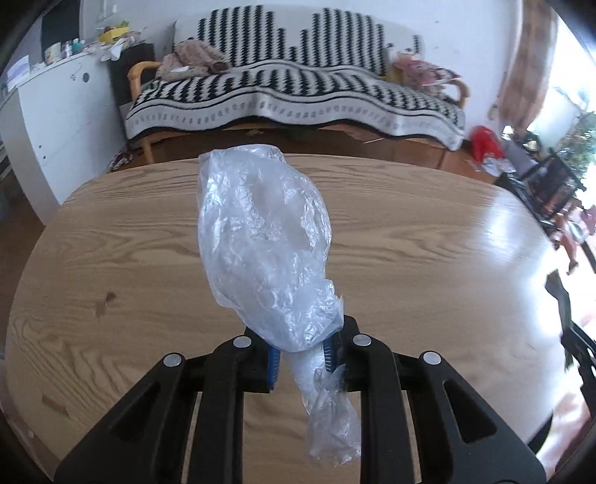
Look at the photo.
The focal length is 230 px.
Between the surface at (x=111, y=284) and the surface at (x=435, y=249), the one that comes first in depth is the surface at (x=111, y=284).
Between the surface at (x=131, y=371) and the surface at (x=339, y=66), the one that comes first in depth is the surface at (x=131, y=371).
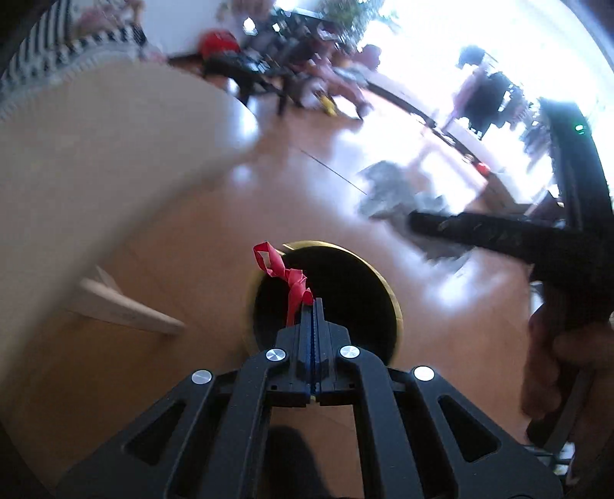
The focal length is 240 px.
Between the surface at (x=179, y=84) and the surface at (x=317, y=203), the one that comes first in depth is the surface at (x=179, y=84).
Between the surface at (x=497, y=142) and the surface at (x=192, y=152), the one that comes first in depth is the surface at (x=192, y=152).
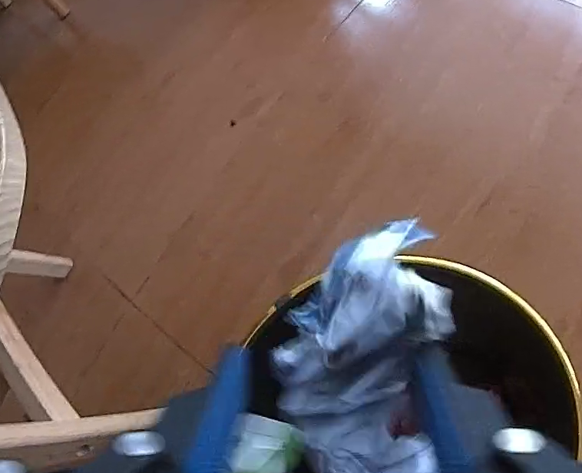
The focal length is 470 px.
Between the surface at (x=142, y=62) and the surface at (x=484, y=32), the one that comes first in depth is the surface at (x=484, y=32).
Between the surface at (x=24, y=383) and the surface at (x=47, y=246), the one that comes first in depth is the surface at (x=24, y=383).
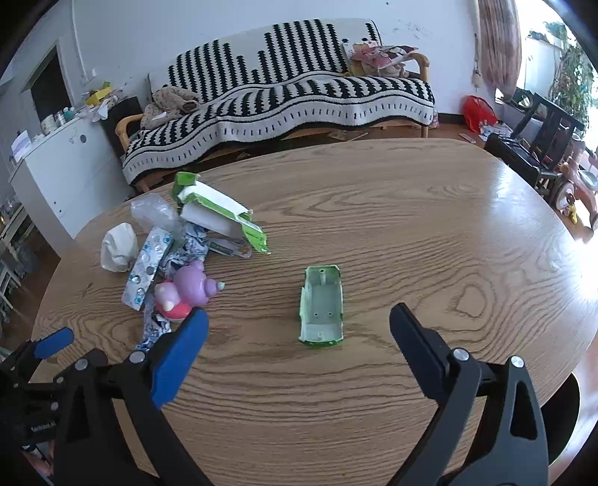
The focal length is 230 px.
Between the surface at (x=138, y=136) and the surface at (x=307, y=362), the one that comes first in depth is the surface at (x=307, y=362).
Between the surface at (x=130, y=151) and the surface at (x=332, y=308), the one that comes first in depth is the surface at (x=332, y=308).
